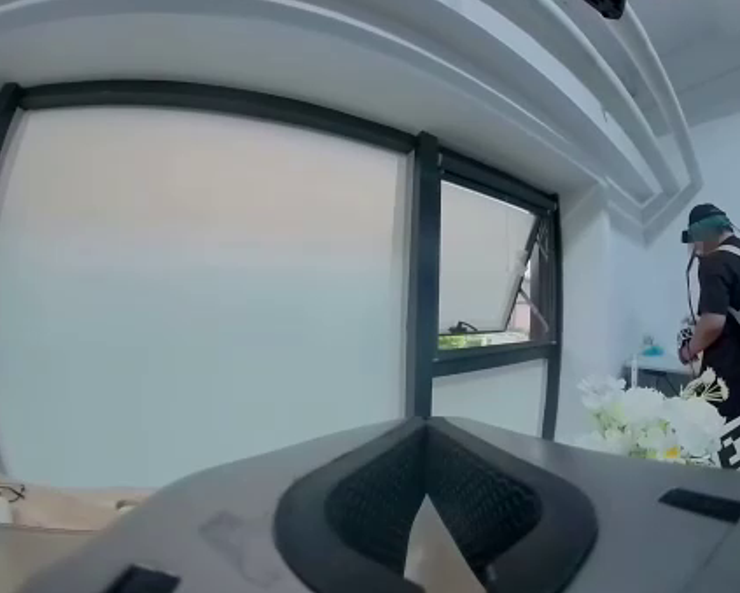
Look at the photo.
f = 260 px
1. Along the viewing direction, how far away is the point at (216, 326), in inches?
29.5
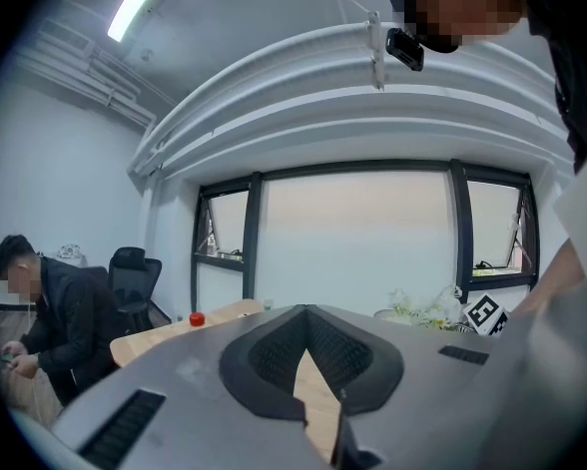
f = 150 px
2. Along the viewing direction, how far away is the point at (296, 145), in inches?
35.9
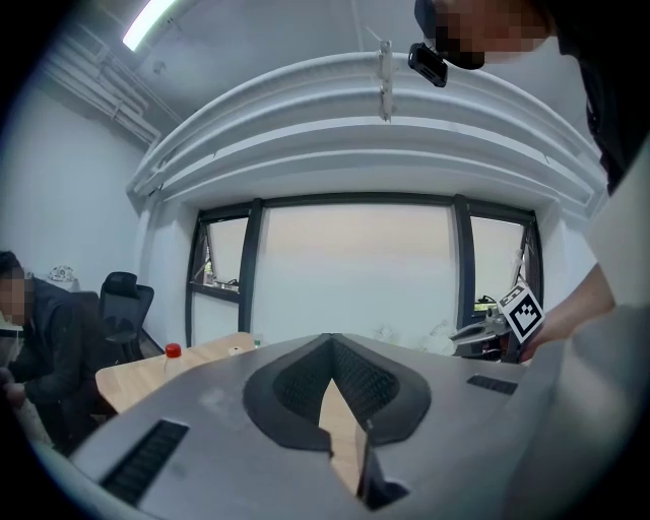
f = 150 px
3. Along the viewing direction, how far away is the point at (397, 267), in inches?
39.7
